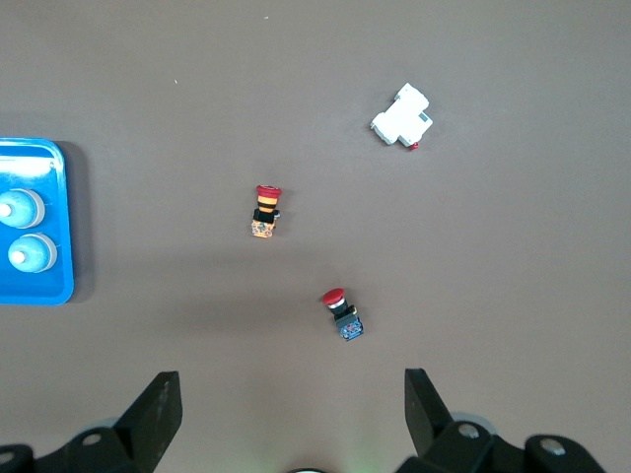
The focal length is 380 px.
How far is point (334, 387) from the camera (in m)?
0.644
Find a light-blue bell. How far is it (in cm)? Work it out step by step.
Location: (23, 211)
Edges: (22, 189), (22, 228)
Apparent size = 228 - 189 = 39 px
Actual size ≈ 6.0 cm
Depth = focal length · actual size / apparent size = 380 · 6.0 / 39 = 58.5 cm
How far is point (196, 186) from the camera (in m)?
0.603
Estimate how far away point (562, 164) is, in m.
0.577
